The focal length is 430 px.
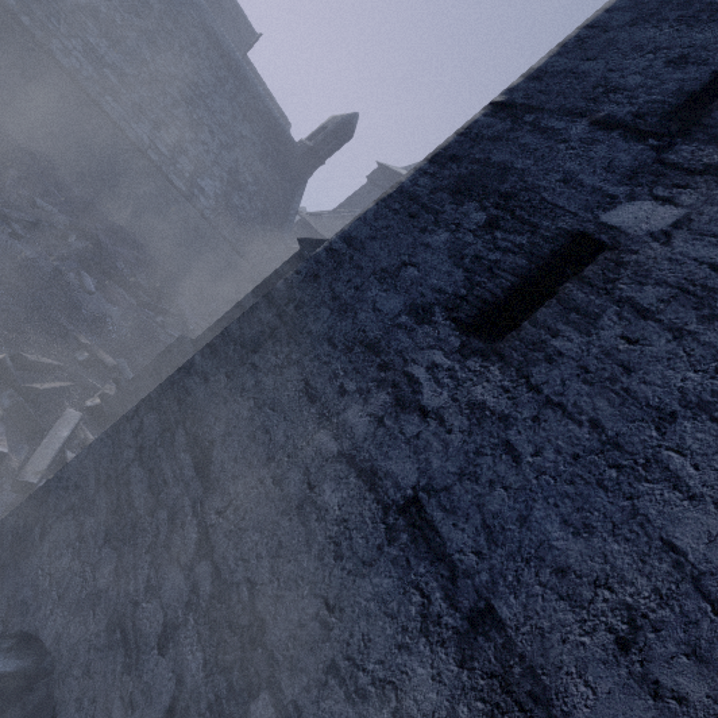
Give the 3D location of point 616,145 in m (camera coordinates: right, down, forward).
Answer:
(1.57, -1.31, 2.56)

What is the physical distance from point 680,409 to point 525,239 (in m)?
1.27

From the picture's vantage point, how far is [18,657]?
297 cm

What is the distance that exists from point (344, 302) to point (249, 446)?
3.71ft

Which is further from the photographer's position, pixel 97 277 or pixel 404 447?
pixel 97 277

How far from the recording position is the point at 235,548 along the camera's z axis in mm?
2337

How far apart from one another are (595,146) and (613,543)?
2.34 meters

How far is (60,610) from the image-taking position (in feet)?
8.92

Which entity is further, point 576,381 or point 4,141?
point 4,141

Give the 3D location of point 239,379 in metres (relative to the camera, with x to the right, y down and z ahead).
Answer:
(-0.85, 0.14, 3.09)

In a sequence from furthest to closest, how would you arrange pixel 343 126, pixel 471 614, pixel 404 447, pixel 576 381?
pixel 343 126 > pixel 404 447 > pixel 576 381 > pixel 471 614

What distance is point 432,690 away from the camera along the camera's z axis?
1589 mm

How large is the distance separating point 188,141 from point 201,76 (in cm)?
355

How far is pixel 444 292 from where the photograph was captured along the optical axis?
260 centimetres

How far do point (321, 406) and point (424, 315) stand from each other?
82 cm

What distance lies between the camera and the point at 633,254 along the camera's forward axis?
2119mm

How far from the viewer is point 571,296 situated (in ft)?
7.10

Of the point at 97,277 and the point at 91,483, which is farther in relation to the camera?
the point at 97,277

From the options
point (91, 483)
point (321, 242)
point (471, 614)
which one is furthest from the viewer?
point (321, 242)

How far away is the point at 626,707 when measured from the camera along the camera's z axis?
4.35 ft

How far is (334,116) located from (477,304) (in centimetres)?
2741

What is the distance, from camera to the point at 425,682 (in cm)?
161

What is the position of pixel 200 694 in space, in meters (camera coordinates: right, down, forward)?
(-0.71, 1.51, 2.01)
